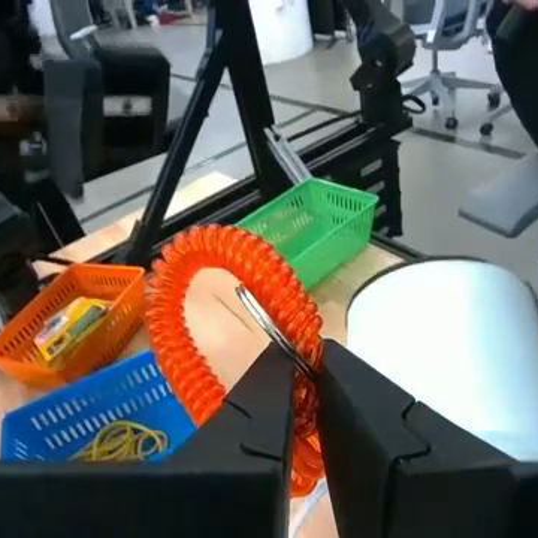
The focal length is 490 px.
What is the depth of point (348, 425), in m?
0.08
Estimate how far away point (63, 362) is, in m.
0.45
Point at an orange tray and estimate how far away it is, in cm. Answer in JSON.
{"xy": [112, 283], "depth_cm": 55.2}
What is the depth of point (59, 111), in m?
0.22
